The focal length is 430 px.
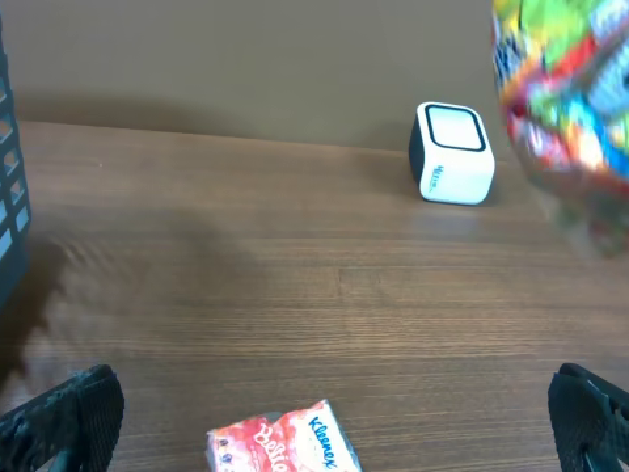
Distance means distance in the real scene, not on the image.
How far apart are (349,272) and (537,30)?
25.1 centimetres

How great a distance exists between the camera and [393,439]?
0.26m

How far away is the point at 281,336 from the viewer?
321 mm

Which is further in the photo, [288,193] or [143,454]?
[288,193]

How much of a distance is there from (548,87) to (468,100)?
45.5 cm

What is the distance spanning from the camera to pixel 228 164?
53.9 cm

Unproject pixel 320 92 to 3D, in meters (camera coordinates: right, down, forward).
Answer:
(0.009, -0.198, 0.587)

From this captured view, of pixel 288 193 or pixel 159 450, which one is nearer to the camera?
pixel 159 450

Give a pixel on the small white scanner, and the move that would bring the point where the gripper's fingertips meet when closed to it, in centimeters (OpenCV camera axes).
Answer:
(454, 155), offset (16.1, -12.9, 40.0)

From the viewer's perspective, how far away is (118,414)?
0.10m

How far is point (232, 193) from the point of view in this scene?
19.00 inches

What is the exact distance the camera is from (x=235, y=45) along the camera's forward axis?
54.6cm

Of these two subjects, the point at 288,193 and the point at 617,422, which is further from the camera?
the point at 288,193

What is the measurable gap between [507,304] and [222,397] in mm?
261

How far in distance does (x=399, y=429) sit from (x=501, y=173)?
0.47 meters

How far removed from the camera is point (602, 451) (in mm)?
76

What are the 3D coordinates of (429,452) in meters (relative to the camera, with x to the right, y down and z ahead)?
(0.071, 0.134, 0.257)

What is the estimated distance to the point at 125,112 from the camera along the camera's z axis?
58.6 cm
